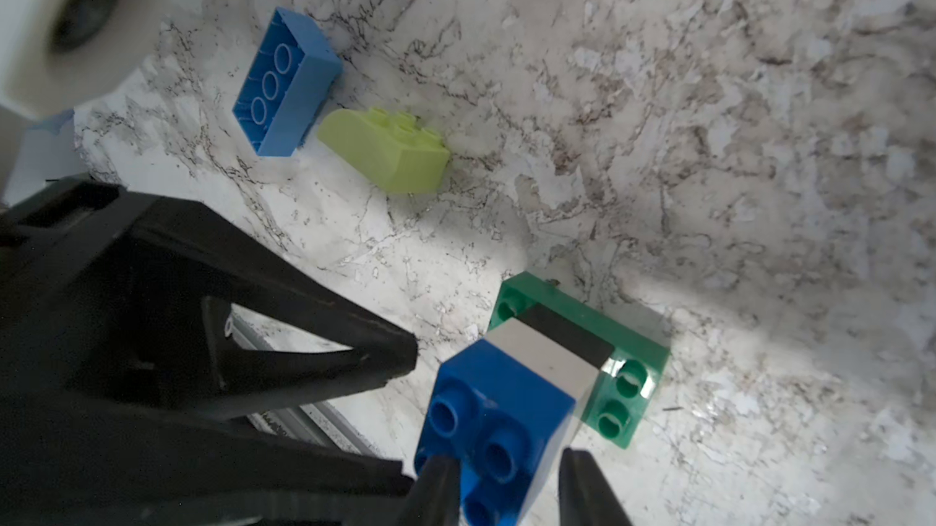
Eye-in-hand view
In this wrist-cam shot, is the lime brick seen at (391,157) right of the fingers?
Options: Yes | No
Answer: No
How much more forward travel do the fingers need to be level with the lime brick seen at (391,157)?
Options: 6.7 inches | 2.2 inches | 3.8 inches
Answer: 3.8 inches
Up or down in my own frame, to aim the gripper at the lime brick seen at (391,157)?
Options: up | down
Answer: up
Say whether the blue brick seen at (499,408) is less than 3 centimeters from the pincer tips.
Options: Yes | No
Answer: Yes
